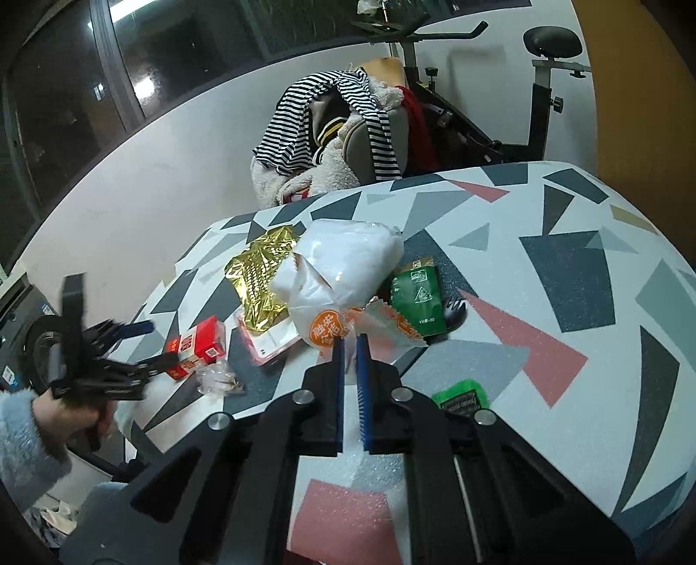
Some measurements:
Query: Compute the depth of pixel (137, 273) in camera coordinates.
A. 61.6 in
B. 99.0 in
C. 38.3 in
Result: C. 38.3 in
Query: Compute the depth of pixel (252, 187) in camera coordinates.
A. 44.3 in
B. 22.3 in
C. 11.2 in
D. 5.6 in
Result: A. 44.3 in
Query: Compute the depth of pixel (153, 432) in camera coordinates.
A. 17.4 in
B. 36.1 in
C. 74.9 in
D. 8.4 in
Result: D. 8.4 in
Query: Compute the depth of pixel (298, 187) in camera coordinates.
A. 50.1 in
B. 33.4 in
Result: B. 33.4 in
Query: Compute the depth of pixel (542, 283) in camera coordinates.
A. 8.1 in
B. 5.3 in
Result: A. 8.1 in
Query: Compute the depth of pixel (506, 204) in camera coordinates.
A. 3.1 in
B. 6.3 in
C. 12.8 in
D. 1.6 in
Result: C. 12.8 in
